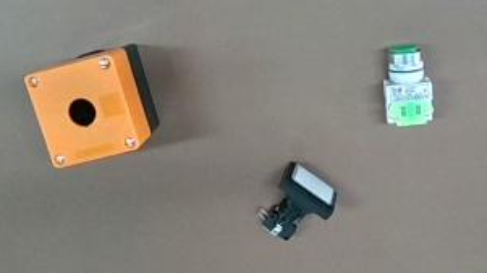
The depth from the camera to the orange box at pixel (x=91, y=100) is 467 mm.
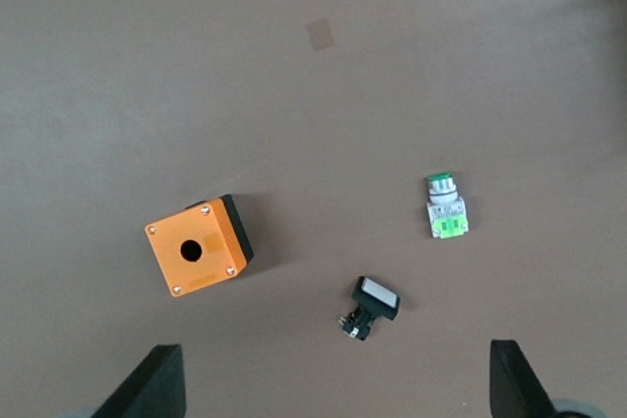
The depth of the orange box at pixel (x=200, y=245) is 501 mm.
